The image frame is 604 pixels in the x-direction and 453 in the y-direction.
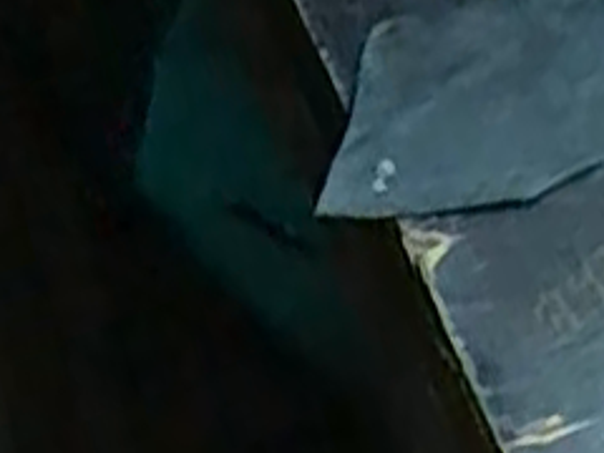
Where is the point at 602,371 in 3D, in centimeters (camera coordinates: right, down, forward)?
(7.7, 3.7, 38.0)

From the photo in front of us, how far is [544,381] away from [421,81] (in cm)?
10.5

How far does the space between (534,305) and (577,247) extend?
0.023m

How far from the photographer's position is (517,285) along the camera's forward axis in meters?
0.399

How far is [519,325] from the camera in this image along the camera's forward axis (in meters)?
0.391

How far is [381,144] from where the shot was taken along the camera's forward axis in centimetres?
42.5

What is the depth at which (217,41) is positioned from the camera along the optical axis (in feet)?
2.636

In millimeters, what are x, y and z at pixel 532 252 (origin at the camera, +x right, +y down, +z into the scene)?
(63, 7, 406)

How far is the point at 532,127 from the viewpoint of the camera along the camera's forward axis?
428 mm

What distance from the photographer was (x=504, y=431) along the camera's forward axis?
37.0 centimetres

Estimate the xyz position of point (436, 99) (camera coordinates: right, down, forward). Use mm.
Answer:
(39, -37, 435)

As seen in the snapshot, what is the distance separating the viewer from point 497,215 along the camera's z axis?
41.5 cm

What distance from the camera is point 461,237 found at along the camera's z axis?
40.9cm

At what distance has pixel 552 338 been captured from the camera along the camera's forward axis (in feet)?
1.272

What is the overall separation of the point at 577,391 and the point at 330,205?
87mm
